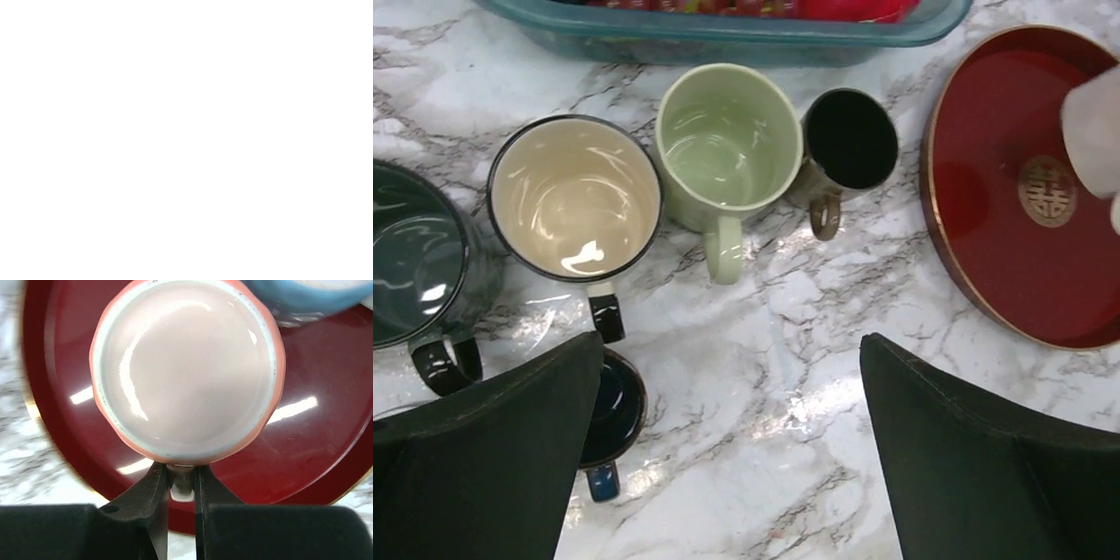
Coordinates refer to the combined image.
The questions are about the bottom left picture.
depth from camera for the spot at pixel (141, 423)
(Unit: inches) 4.1 inches
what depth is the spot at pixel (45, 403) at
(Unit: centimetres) 22.7 centimetres
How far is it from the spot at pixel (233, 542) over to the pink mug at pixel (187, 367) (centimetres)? 7.8 centimetres
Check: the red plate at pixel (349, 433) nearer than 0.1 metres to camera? no
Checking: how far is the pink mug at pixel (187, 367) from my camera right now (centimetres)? 10.0 centimetres
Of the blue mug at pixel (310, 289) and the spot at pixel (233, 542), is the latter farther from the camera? no
